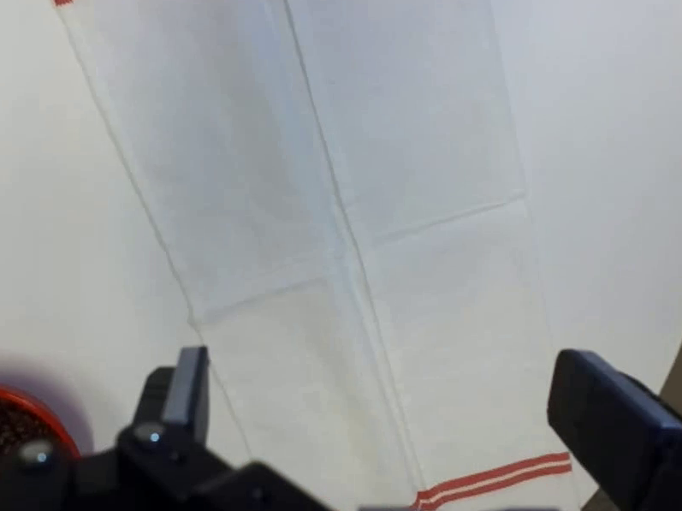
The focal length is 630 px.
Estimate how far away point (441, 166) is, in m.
0.467
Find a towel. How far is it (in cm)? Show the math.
Location: (305, 104)
Edge pixels: (176, 278), (529, 221)
Apparent size = √((529 - 176)² + (278 - 221)²) = 358 px
Real size ≈ 27.7 cm
Depth = focal length · real size / apparent size = 630 · 27.7 / 358 = 48.7 cm
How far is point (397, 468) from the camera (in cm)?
56.6
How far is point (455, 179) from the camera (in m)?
0.470
